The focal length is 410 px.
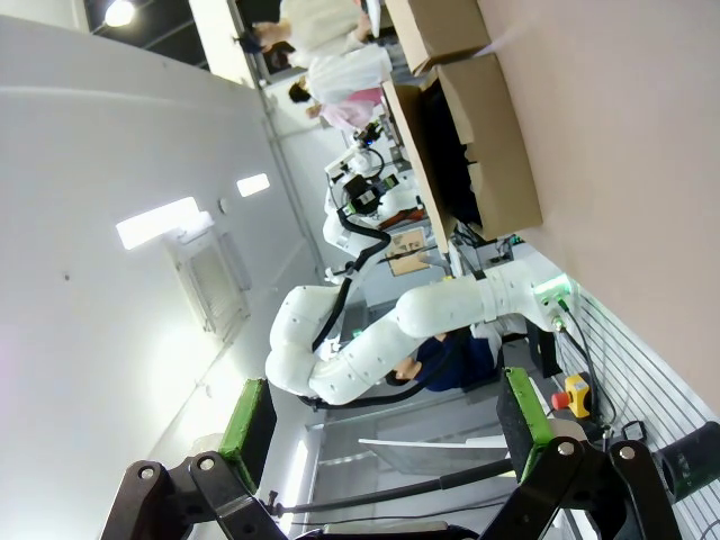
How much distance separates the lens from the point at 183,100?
318.4cm

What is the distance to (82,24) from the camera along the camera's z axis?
4210 mm

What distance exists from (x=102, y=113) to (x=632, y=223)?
8.960 feet

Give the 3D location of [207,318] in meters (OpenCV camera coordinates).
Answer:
(-1.071, 0.286, 2.750)

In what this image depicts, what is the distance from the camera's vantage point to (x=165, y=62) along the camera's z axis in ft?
9.663

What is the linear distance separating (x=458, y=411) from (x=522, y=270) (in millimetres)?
3100

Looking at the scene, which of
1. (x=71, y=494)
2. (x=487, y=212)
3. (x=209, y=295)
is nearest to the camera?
(x=487, y=212)

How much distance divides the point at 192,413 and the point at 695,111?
2.575m

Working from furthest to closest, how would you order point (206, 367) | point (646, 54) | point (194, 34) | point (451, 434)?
point (194, 34), point (451, 434), point (206, 367), point (646, 54)

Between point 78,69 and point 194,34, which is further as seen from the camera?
point 194,34

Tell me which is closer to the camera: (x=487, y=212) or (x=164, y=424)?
(x=487, y=212)

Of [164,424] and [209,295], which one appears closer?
[164,424]

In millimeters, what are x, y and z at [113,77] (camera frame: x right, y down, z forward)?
(-1667, -1359, 2187)

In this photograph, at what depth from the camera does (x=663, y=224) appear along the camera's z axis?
0.239 meters

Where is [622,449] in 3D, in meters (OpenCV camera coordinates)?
(0.069, 0.045, 0.086)

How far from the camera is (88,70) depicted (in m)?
1.928

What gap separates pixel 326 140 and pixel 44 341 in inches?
188.54

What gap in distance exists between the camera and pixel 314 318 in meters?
0.992

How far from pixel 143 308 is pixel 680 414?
7.893 ft

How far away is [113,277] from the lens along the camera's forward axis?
6.395 ft

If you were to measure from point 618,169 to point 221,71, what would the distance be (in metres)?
5.746

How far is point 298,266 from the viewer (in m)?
4.971

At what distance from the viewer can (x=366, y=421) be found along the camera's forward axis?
151.85 inches
